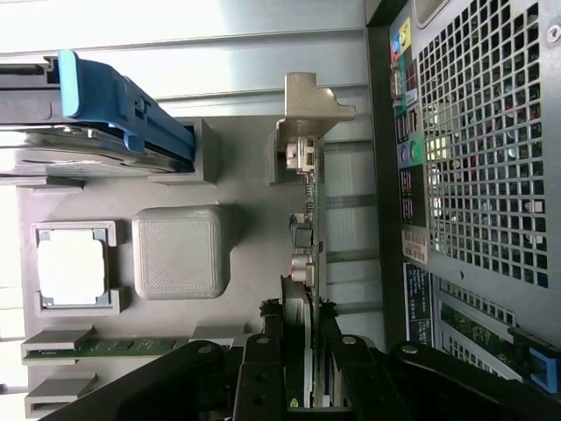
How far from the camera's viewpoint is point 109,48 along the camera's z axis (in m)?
0.245

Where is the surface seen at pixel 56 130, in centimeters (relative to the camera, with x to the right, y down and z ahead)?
(-6.3, -2.4, 9.6)

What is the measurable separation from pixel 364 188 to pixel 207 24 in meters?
0.162

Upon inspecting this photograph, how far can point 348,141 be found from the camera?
249 millimetres

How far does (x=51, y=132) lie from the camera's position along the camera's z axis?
0.097 m

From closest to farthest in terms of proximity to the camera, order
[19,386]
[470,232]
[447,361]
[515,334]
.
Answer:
[447,361] → [515,334] → [470,232] → [19,386]

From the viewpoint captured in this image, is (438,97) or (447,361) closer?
(447,361)

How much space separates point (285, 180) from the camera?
0.219 metres

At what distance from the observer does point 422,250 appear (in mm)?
208

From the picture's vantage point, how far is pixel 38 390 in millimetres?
233

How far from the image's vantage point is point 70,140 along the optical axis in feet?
0.342

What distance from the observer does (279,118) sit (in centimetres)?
24.3

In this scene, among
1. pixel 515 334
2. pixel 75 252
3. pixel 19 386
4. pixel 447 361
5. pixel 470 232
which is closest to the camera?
pixel 447 361

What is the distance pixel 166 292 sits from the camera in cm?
10.7

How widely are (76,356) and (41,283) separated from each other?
5.4cm

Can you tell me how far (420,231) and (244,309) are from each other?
0.131m

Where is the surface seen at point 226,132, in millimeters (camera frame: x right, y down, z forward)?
(-37, -58, 244)

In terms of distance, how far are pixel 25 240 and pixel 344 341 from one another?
0.242 m

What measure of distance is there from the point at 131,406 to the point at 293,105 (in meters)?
0.098

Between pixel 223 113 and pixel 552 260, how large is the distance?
0.208m

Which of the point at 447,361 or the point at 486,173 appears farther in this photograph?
the point at 486,173

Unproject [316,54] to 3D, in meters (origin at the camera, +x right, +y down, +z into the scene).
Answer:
(0.027, -0.114, 0.245)

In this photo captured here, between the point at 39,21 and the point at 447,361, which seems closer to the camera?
the point at 447,361
